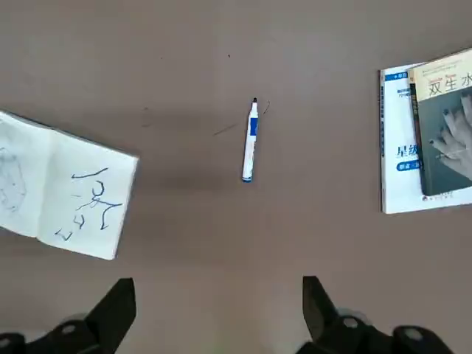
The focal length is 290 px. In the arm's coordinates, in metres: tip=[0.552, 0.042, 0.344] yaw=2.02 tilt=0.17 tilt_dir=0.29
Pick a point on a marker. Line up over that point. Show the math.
Marker: pixel (249, 144)
Where the gripper would land: (238, 153)
Gap right in the picture ≈ 0.019 m
Gap up in the picture ≈ 0.018 m
Picture right, in the arm's axes = (cos(yaw), sin(yaw)) = (cos(2.02), sin(2.02)) = (-0.434, 0.901)
Picture up, in the arm's axes = (-sin(yaw), cos(yaw)) = (-0.901, -0.434)
Move = gap right · picture right + gap up · picture up = 0.019 · (-0.434, 0.901) + 0.018 · (-0.901, -0.434) = (-0.024, 0.009) m
New position = tip + move = (0.552, 0.042) + (-0.024, 0.009) = (0.528, 0.051) m
Length of the move = √((-0.024)² + 0.009²) = 0.026 m
Already lined up (within 0.02 m)? 0.026 ≥ 0.02, so no
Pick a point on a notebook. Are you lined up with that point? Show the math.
Notebook: pixel (66, 195)
Where the gripper would land: (238, 153)
Gap right in the picture ≈ -0.301 m
Gap up in the picture ≈ -0.074 m
Picture right, in the arm's axes = (cos(yaw), sin(yaw)) = (cos(2.02), sin(2.02)) = (-0.434, 0.901)
Picture up, in the arm's axes = (-sin(yaw), cos(yaw)) = (-0.901, -0.434)
Move = gap right · picture right + gap up · picture up = -0.301 · (-0.434, 0.901) + (-0.074) · (-0.901, -0.434) = (0.197, -0.239) m
New position = tip + move = (0.552, 0.042) + (0.197, -0.239) = (0.749, -0.197) m
Length of the move = √(0.197² + (-0.239)²) = 0.310 m
Lined up (within 0.02 m)? 0.310 ≥ 0.02, so no
